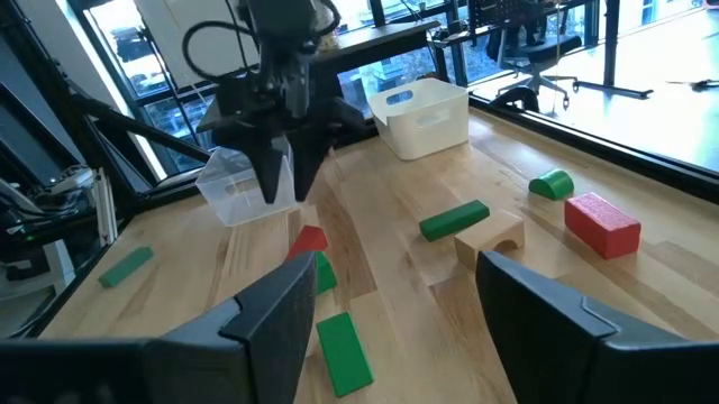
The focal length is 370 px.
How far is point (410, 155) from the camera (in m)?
0.602
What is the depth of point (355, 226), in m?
0.470
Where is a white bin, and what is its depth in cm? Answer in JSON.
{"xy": [420, 110], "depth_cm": 56.4}
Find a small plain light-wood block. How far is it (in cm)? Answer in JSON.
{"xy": [500, 229], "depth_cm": 34.0}
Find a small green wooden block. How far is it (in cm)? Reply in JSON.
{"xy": [138, 257], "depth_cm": 53.8}
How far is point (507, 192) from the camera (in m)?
0.447
